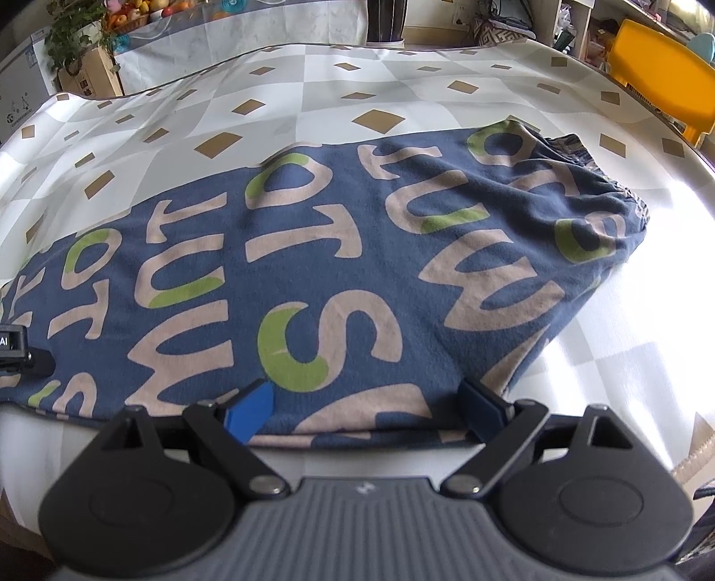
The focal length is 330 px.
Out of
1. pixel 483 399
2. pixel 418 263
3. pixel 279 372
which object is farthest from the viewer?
pixel 418 263

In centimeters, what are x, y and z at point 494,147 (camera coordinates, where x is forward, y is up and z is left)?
(26.8, 15.0, -12.0)

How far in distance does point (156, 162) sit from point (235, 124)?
5.85 inches

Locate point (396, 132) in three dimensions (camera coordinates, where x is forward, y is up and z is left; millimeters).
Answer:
(292, 170, -30)

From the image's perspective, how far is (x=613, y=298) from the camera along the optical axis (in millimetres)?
187

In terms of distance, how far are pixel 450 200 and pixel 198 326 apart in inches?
7.43

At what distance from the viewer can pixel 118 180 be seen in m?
0.28

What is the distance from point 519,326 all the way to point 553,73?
736 mm

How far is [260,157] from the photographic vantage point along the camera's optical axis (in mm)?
272

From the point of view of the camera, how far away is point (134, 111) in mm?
533

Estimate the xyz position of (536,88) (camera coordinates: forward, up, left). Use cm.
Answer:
(43.2, 38.6, -30.2)

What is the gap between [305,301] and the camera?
18.3cm

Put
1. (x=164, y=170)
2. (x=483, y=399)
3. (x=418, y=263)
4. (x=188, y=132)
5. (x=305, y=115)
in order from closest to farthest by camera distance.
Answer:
(x=483, y=399) < (x=418, y=263) < (x=164, y=170) < (x=305, y=115) < (x=188, y=132)

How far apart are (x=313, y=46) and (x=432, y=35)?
1.35m

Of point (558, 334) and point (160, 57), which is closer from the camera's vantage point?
point (558, 334)

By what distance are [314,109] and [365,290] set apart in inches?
14.08

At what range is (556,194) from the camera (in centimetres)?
23.0

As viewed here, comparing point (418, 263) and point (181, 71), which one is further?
point (181, 71)

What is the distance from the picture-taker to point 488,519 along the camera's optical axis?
46 millimetres

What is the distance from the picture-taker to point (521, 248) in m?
0.20

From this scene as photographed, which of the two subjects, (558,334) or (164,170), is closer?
(558,334)

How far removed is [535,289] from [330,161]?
0.19 m

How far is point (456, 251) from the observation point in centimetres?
20.0
